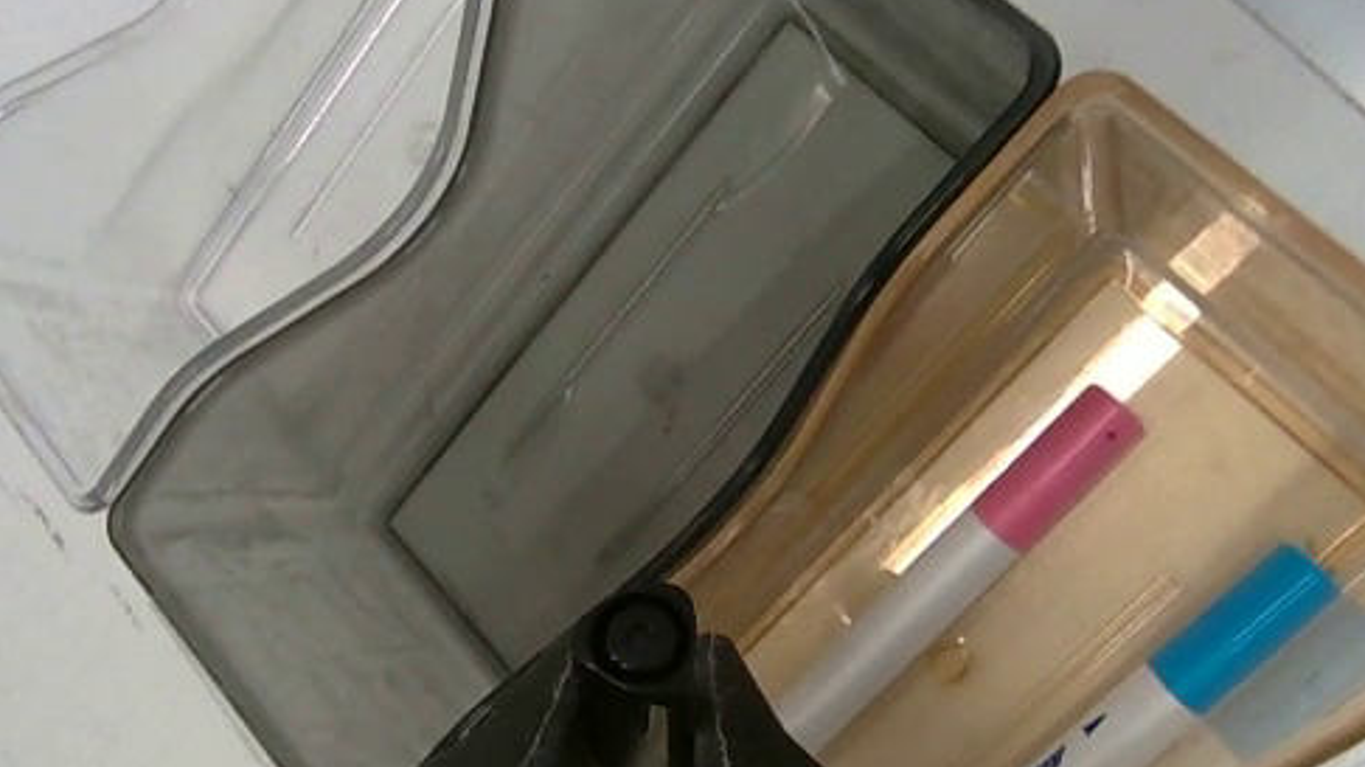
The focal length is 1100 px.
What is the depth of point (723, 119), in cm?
22.0
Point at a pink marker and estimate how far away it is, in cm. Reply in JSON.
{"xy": [1096, 428], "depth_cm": 18.5}
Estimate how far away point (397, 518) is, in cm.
25.1
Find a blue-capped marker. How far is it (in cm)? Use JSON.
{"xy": [1284, 594], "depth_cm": 17.4}
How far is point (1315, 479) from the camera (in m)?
0.182
